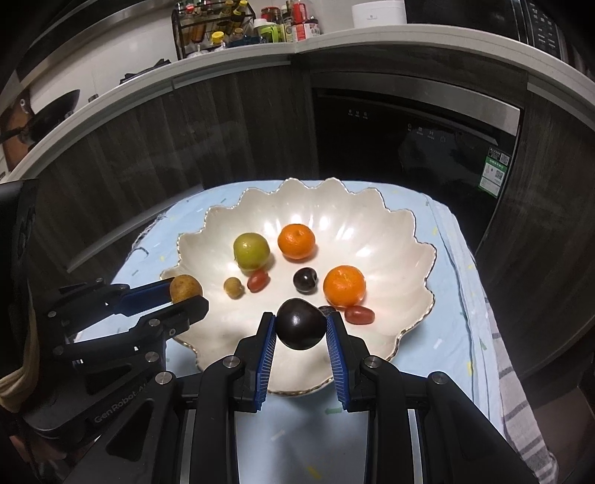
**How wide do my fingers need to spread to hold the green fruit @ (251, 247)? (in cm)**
4.3 cm

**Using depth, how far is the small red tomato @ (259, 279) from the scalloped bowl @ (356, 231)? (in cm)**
13.8 cm

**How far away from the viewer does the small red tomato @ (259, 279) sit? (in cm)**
26.1 cm

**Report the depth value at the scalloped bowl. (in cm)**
29.2 cm

